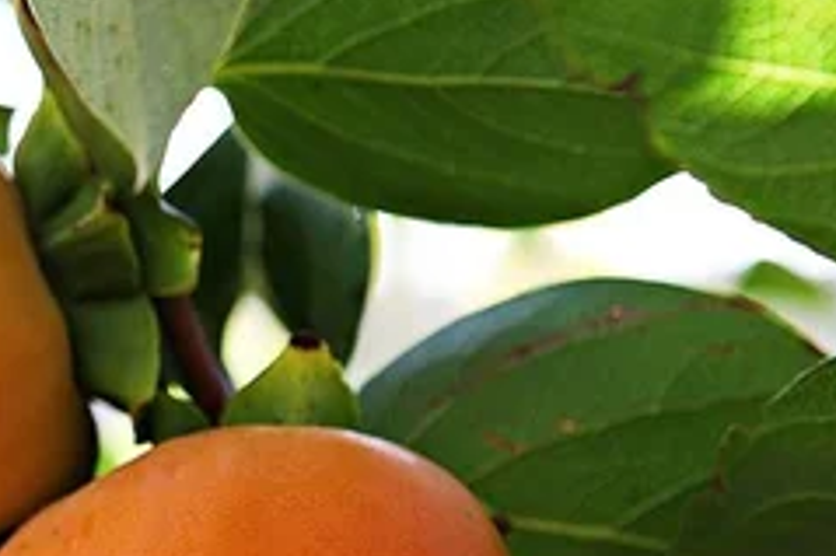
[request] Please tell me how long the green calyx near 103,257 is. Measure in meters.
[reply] 0.044 m.
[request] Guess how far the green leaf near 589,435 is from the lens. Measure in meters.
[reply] 0.444 m.
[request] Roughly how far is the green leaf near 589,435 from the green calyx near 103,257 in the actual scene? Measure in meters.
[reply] 0.064 m.
